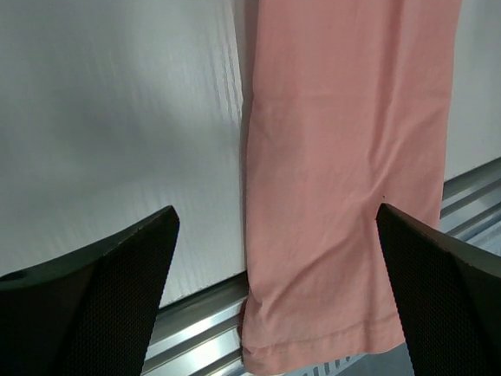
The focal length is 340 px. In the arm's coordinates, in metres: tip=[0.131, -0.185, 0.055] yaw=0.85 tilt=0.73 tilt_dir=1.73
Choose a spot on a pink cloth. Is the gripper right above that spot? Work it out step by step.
Pink cloth: at (353, 72)
Spot straight below the gripper: (231, 175)
Gap right in the picture ≈ 0.084 m
Gap up in the picture ≈ 0.053 m
Picture right, in the arm's axes = (cos(yaw), sin(yaw)) = (cos(0.85), sin(0.85)) = (0.660, 0.751)
Picture up, in the arm's axes = (-sin(yaw), cos(yaw)) = (-0.751, 0.660)
Move = gap right × picture right + gap up × picture up = 0.084 × (0.660, 0.751) + 0.053 × (-0.751, 0.660) = (0.016, 0.098) m
Goal = tip + move = (0.131, -0.185) + (0.016, 0.098) = (0.147, -0.087) m
Distance to move = √(0.016² + 0.098²) = 0.099 m
Lined up (within 0.02 m)? 0.099 ≥ 0.02, so no
